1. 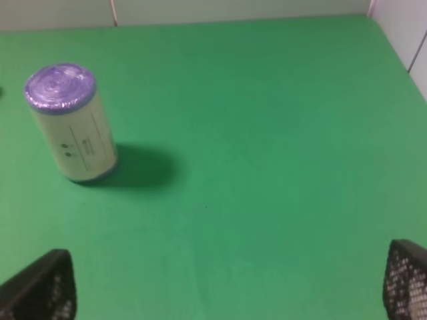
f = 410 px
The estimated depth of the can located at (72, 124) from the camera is 37 cm.
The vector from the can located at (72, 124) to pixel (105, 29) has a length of 31 cm.
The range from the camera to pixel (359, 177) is 46 cm.
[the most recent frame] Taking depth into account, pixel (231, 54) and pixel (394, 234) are 34 cm apart.
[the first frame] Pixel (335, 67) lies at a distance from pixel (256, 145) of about 19 cm.
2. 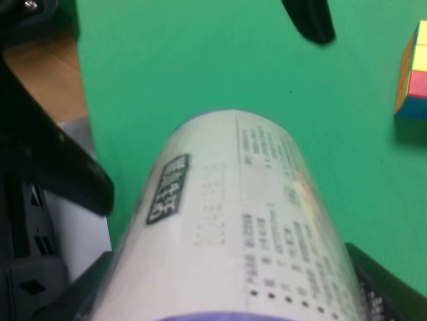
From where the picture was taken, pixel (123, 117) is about 40 cm away.
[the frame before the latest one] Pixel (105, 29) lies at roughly 63 cm from the camera.
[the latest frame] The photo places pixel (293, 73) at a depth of 36 cm.
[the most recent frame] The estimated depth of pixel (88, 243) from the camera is 55 cm.
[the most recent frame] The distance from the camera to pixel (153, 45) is 40 cm.
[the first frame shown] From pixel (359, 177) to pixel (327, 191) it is 4 cm.
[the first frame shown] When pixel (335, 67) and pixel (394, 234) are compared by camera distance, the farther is pixel (335, 67).
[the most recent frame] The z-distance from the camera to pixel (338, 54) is 35 cm.
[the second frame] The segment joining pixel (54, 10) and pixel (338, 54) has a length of 26 cm.
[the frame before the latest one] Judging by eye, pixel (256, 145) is 48 cm from the camera.
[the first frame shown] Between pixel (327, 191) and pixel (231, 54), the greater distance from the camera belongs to pixel (231, 54).
